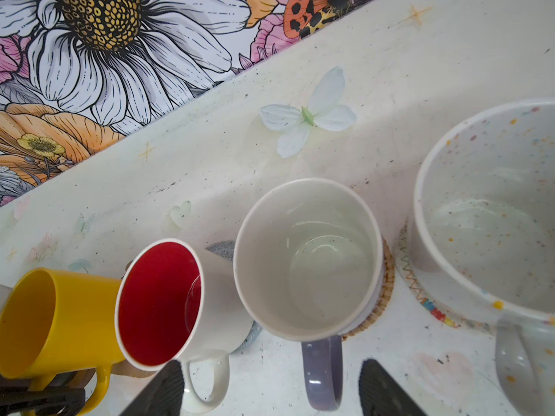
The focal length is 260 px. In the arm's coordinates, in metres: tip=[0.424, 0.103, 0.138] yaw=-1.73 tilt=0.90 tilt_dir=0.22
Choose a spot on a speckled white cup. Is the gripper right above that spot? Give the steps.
Speckled white cup: pixel (527, 239)
Where the gripper would land: (310, 357)
Error right in the image ≈ 0.130 m
Error up in the image ≈ 0.066 m
Image right, in the arm's axes = (cos(yaw), sin(yaw)) = (cos(-1.73), sin(-1.73)) = (-0.159, -0.987)
Image up, in the arm's axes = (-sin(yaw), cos(yaw)) = (0.987, -0.159)
Move = error right · image right + error up · image up = 0.130 · (-0.159, -0.987) + 0.066 · (0.987, -0.159) = (0.044, -0.139) m
Target = tip + move = (0.424, 0.103) + (0.044, -0.139) = (0.468, -0.036) m
Distance to move = √(0.044² + (-0.139)²) = 0.146 m
Lined up (within 0.02 m)? 0.146 ≥ 0.02, so no
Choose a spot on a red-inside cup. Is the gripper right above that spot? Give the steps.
Red-inside cup: pixel (158, 307)
Where the gripper would land: (310, 357)
Error right in the image ≈ -0.145 m
Error up in the image ≈ 0.027 m
Image right, in the arm's axes = (cos(yaw), sin(yaw)) = (cos(-1.73), sin(-1.73)) = (-0.159, -0.987)
Image up, in the arm's axes = (-sin(yaw), cos(yaw)) = (0.987, -0.159)
Move = error right · image right + error up · image up = -0.145 · (-0.159, -0.987) + 0.027 · (0.987, -0.159) = (0.050, 0.139) m
Target = tip + move = (0.424, 0.103) + (0.050, 0.139) = (0.474, 0.242) m
Distance to move = √(0.050² + 0.139²) = 0.148 m
Lined up (within 0.02 m)? 0.148 ≥ 0.02, so no
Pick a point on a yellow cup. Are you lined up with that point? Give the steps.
Yellow cup: pixel (54, 332)
Where the gripper would land: (310, 357)
Error right in the image ≈ -0.190 m
Error up in the image ≈ 0.008 m
Image right, in the arm's axes = (cos(yaw), sin(yaw)) = (cos(-1.73), sin(-1.73)) = (-0.159, -0.987)
Image up, in the arm's axes = (-sin(yaw), cos(yaw)) = (0.987, -0.159)
Move = error right · image right + error up · image up = -0.190 · (-0.159, -0.987) + 0.008 · (0.987, -0.159) = (0.038, 0.186) m
Target = tip + move = (0.424, 0.103) + (0.038, 0.186) = (0.462, 0.289) m
Distance to move = √(0.038² + 0.186²) = 0.190 m
Lined up (within 0.02 m)? 0.190 ≥ 0.02, so no
